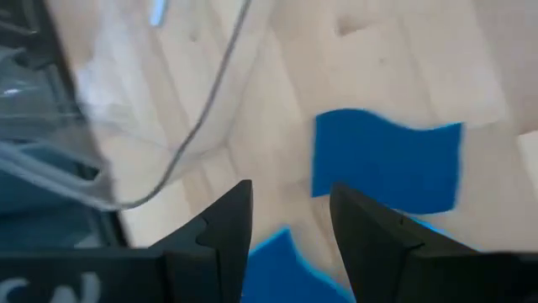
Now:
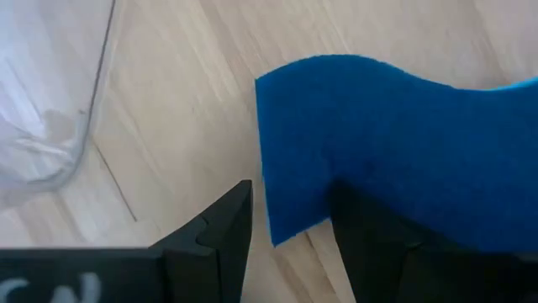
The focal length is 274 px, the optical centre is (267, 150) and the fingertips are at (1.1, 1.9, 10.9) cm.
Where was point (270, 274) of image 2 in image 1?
[308, 217]
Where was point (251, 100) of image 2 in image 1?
[309, 125]
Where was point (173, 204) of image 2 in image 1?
[263, 175]
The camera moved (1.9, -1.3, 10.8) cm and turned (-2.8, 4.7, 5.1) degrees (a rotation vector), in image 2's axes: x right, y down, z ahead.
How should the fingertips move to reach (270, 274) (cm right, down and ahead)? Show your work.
In image 1: (308, 217)
Lens distortion: small
Without the rotation = (308, 217) rotated by (2.8, -4.7, -5.1) degrees = (290, 200)
Parallax in y = 200 - 274 = -74 px
Pixels from centre = 200 - 150 = 50 px
Depth = (focal length · move down - pixels from centre · move ahead) / parallax = (274 · (-1.3) - 50 · 10.8) / (-74) = (-356.2 - 540) / (-74) = -896.2 / (-74) = 12.1 cm
Right of the camera = (x - centre x) · depth / focal length = (270 - 267) · 12.1 / 274 = 0.1 cm
Down from the camera = (y - centre y) · depth / focal length = (274 - 150) · 12.1 / 274 = 5.5 cm
Offset = (right, down, depth) - fingertips = (0.1, 5.5, 12.1) - (1.1, 1.9, 10.9) = (-1.0, 3.6, 1.2) cm
Is that point where the fingertips would close? no
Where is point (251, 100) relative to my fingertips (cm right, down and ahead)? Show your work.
In image 1: (309, 125)
Lens distortion: small
Without the rotation = (309, 125) rotated by (2.8, -4.7, -5.1) degrees = (283, 109)
Parallax in x = 283 - 251 = 32 px
Pixels from centre = 283 - 267 = 16 px
Depth = (focal length · move right - pixels from centre · move ahead) / parallax = (274 · 1.9 - 16 · 10.8) / 32 = (520.6 - 172.8) / 32 = 347.8 / 32 = 10.9 cm
Right of the camera = (x - centre x) · depth / focal length = (251 - 267) · 10.9 / 274 = -0.6 cm
Down from the camera = (y - centre y) · depth / focal length = (100 - 150) · 10.9 / 274 = -2.0 cm
Offset = (right, down, depth) - fingertips = (-0.6, -2.0, 10.9) - (1.1, 1.9, 10.9) = (-1.7, -3.9, 0.0) cm
Is that point where the fingertips would close? no
